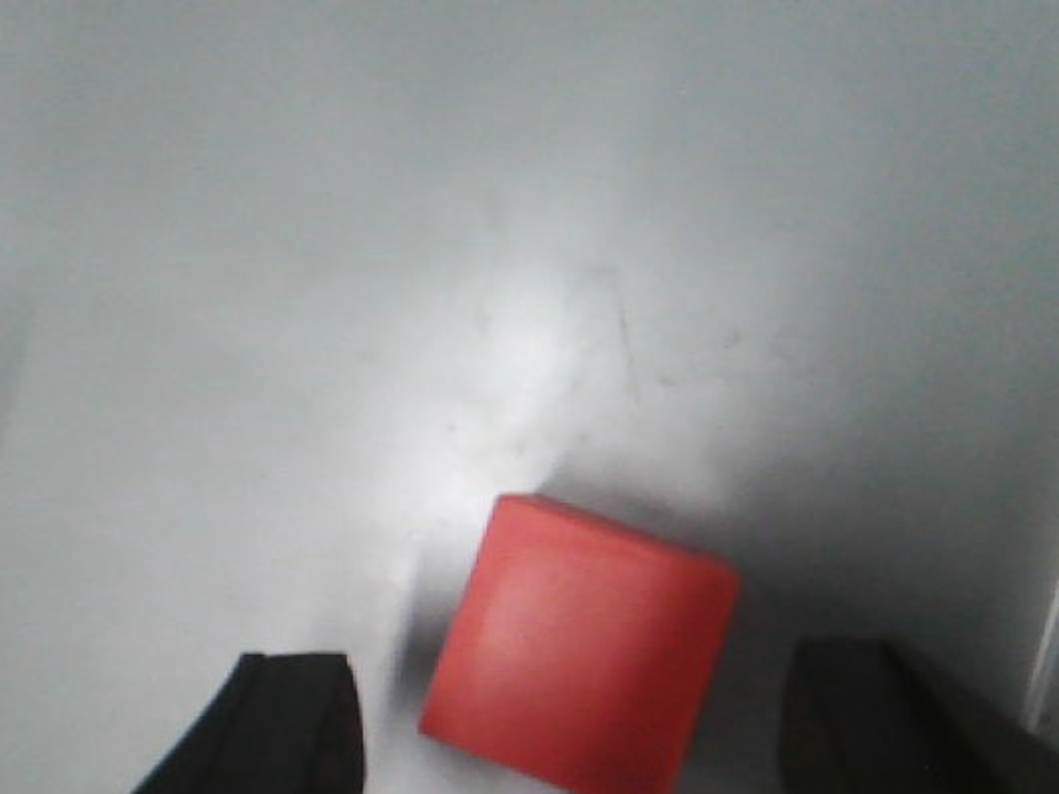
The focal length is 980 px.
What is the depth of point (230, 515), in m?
0.186
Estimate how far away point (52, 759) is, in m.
0.188
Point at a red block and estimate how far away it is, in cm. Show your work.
Position in the image: (583, 647)
Edge pixels: (537, 777), (624, 527)
Size in the image = √((624 - 537)² + (777 - 527)²) = 265 px
Physical size ≈ 3.5 cm
Distance from the camera = focal length · physical size / size in the image = 980 · 3.5 / 265 = 12.9 cm
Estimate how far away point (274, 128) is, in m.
0.187
